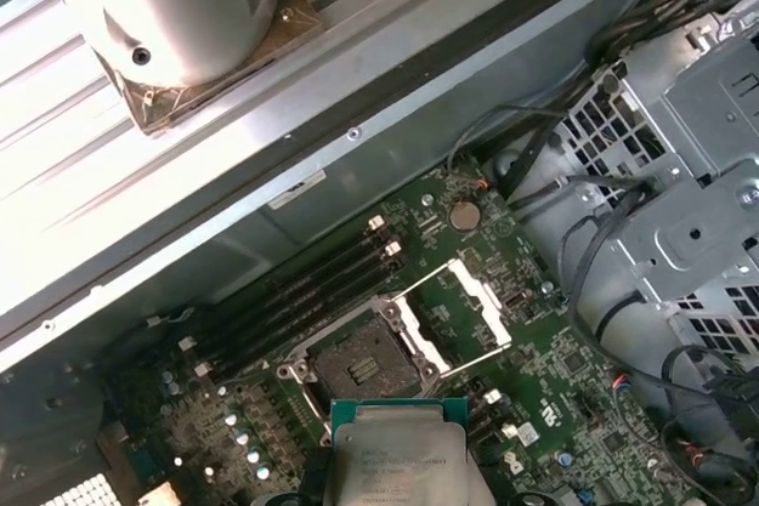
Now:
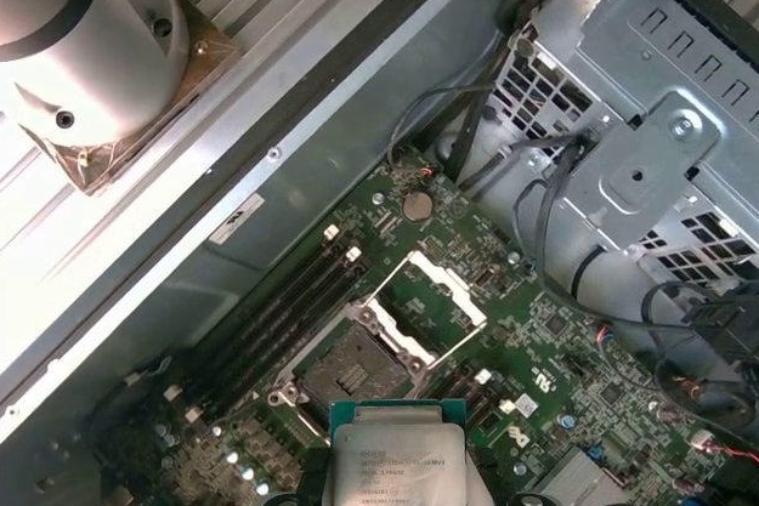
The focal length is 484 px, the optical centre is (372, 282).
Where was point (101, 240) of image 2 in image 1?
[148, 181]
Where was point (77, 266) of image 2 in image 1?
[119, 200]
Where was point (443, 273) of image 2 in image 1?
[479, 287]
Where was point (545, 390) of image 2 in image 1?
[550, 423]
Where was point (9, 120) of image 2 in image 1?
[86, 45]
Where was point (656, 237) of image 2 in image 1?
[694, 298]
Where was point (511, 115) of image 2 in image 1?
[576, 147]
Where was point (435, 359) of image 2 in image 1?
[449, 369]
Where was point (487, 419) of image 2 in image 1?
[487, 439]
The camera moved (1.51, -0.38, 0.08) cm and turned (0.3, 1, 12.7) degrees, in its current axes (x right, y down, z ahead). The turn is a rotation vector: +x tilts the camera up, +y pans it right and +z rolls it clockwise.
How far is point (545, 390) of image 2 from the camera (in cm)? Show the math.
Match in image 1: (550, 423)
Lens distortion: small
Corrected for the turn = (550, 423) rotated by (-0.3, -1, -12.7) degrees = (567, 383)
Disparity in x = 567 - 545 = 22 px
Pixels from centre = 567 - 372 = 195 px
Depth = (focal length * move right - pixels from centre * move ahead) / disparity = (484 * 1.51 - 195 * 0.08) / 22 = (730.84 - 15.6) / 22 = 715.24 / 22 = 32.5 cm
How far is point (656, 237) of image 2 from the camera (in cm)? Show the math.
Match in image 1: (694, 298)
Lens distortion: small
Corrected for the turn = (694, 298) rotated by (-0.3, -1, -12.7) degrees = (678, 231)
Disparity in x = 678 - 656 = 22 px
Pixels from centre = 678 - 372 = 306 px
Depth = (focal length * move right - pixels from centre * move ahead) / disparity = (484 * 1.51 - 306 * 0.08) / 22 = (730.84 - 24.48) / 22 = 706.36 / 22 = 32.1 cm
